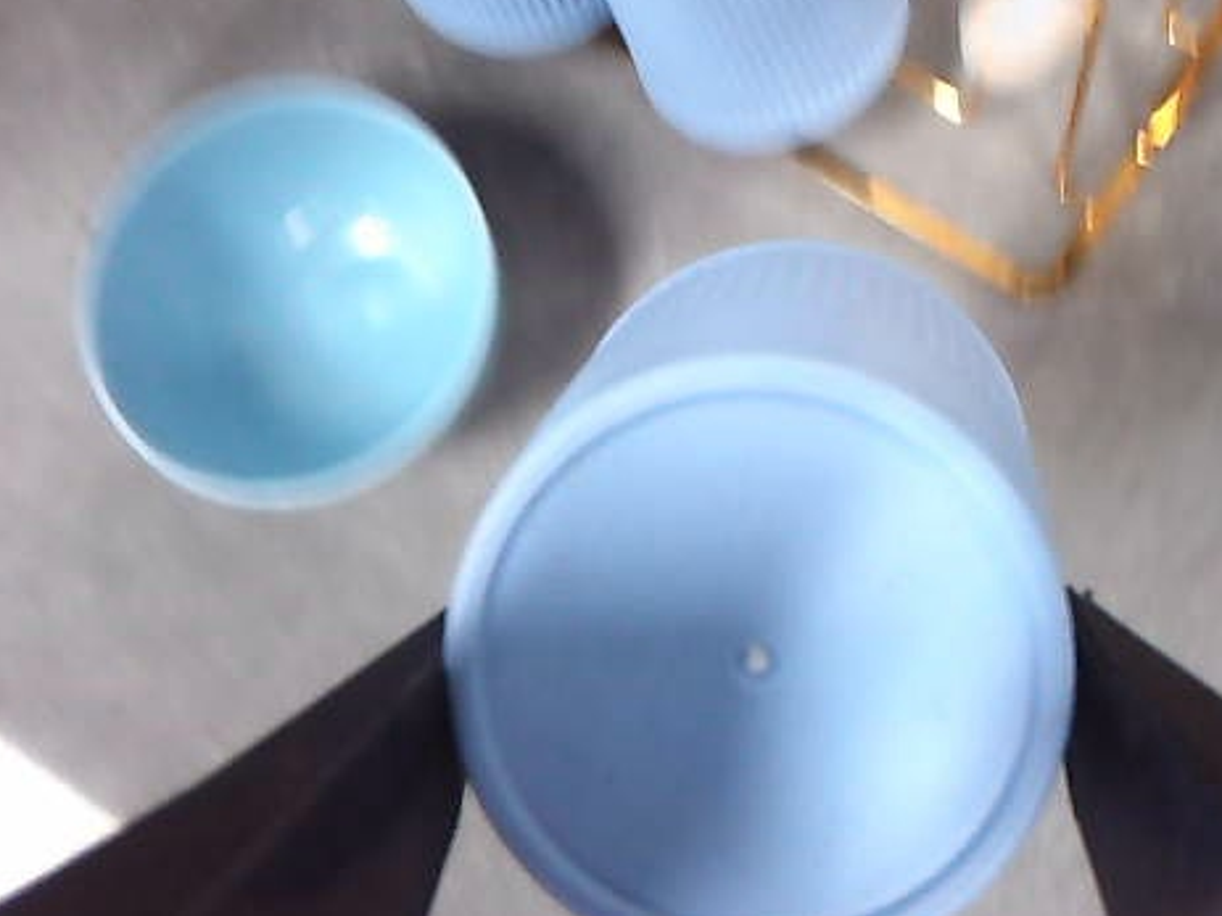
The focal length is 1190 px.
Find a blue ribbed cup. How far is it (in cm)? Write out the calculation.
Pixel: (761, 735)
Edge pixels: (452, 689), (1048, 547)
Size in the image = √((1048 - 452)² + (689 - 547)²) = 613 px
True size ≈ 5.2 cm
Depth = focal length × true size / size in the image = 1190 × 5.2 / 613 = 10.1 cm
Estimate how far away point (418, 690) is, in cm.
10.3
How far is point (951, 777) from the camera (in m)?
0.100
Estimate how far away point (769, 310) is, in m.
0.110
